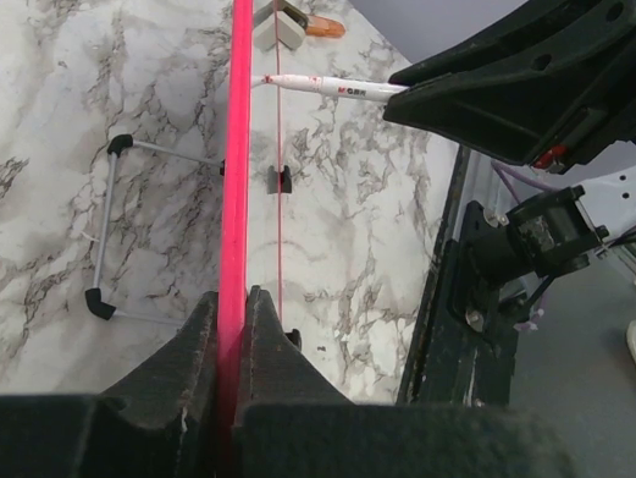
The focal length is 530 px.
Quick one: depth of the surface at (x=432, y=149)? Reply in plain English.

Estimated at 739 millimetres.

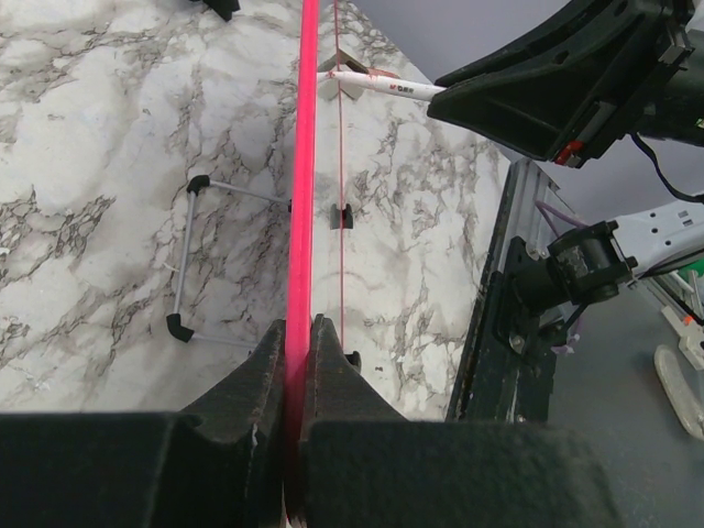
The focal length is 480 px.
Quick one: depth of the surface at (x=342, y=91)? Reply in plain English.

Estimated at 629 millimetres.

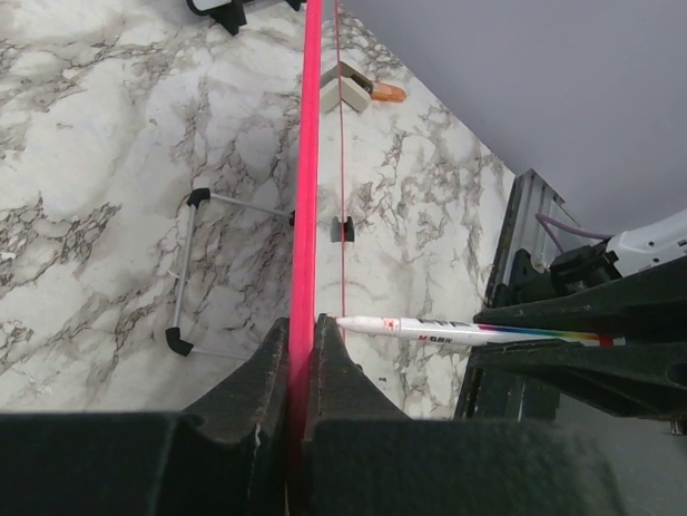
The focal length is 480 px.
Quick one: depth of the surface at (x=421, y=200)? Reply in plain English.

Estimated at 644 millimetres.

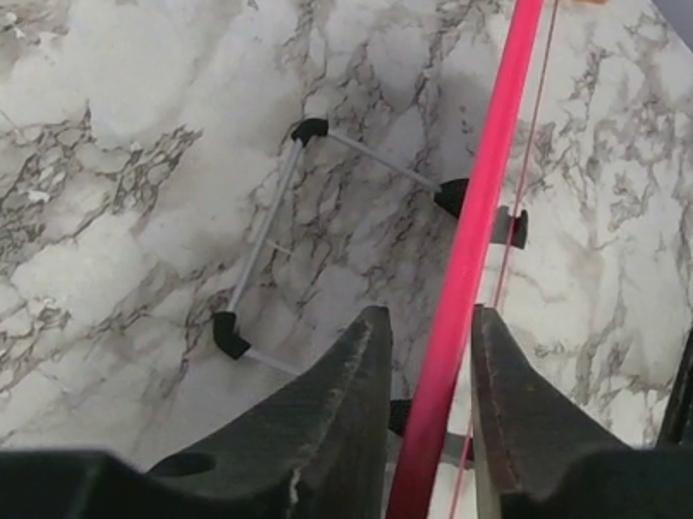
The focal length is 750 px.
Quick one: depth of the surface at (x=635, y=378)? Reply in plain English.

Estimated at 542 millimetres.

